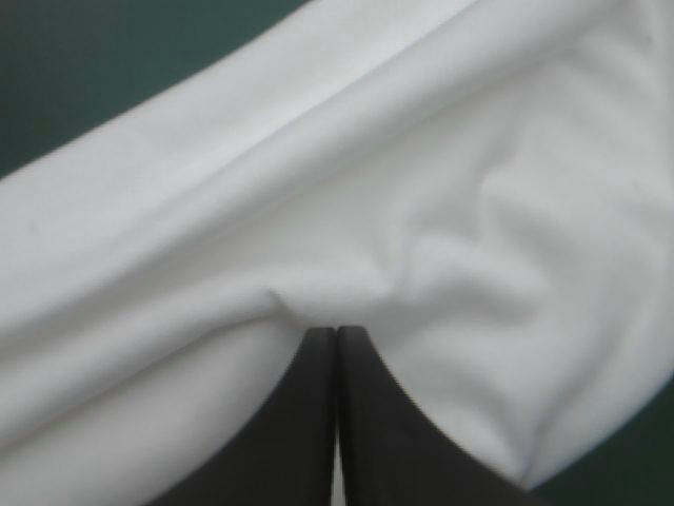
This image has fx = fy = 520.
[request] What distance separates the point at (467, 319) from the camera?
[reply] approximately 15.3cm
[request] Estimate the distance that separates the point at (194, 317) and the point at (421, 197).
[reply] approximately 7.3cm
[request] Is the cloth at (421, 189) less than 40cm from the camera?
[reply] yes
